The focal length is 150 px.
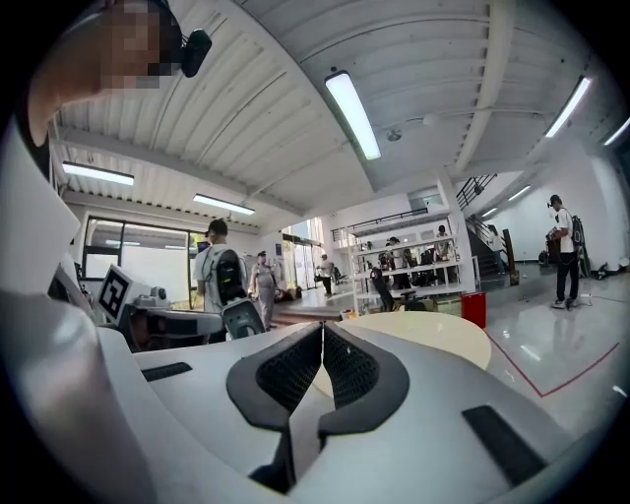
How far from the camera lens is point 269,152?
5.933ft

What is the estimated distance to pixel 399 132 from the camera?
123.4 centimetres

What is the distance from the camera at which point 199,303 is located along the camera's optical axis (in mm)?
3136

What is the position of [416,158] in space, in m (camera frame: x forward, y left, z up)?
(2.139, -1.706, 1.660)

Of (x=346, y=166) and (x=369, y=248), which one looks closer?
(x=346, y=166)

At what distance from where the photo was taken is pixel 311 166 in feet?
7.443

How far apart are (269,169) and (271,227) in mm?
2527

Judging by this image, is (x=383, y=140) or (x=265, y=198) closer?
(x=383, y=140)

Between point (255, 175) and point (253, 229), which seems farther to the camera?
point (253, 229)

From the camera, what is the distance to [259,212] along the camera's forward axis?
3724 mm

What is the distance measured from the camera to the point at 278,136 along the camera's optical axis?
156.2 cm

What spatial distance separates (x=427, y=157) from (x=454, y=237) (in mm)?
1495

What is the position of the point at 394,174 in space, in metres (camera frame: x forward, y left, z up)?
(2.651, -1.475, 1.562)

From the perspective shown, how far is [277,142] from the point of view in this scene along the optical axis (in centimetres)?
165.7

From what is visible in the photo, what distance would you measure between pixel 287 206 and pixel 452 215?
3.452m

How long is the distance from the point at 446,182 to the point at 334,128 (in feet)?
7.985

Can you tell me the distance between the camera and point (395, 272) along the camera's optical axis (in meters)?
2.334
